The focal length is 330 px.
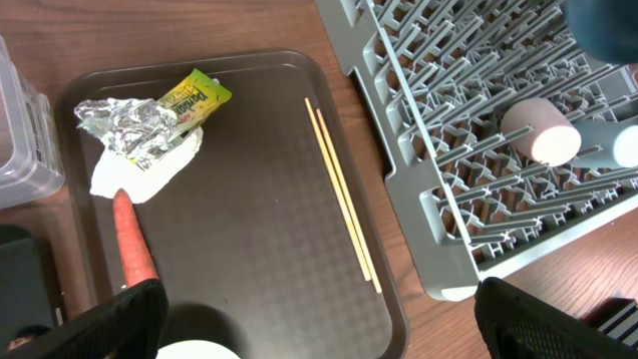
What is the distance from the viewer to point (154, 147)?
0.331m

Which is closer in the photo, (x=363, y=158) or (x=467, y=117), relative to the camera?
(x=363, y=158)

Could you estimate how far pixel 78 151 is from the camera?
33.6 centimetres

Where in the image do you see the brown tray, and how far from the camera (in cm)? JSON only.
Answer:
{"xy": [251, 230], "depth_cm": 36.9}

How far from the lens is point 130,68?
1.216 feet

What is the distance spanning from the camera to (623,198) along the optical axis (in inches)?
19.89

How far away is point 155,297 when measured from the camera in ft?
0.297

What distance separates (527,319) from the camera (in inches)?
2.88

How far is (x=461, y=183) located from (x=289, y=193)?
0.235 m

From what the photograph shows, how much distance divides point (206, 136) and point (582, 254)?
0.580 meters

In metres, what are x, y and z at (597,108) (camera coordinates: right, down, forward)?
(0.440, -0.112, 0.505)

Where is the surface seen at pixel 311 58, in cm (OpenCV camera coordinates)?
(-1.0, -16.5, 44.6)

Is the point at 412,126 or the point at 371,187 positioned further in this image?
the point at 371,187

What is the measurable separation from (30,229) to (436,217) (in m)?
0.413

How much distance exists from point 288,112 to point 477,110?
0.277 metres

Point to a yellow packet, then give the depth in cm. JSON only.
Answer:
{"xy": [195, 95], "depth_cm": 36.4}

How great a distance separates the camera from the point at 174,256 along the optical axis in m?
0.340

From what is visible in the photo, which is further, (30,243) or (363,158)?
(363,158)

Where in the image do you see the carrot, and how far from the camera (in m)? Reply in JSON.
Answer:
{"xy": [132, 251], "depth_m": 0.311}

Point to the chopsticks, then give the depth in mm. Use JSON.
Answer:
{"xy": [340, 190], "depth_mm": 409}

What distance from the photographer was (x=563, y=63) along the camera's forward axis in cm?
54.1
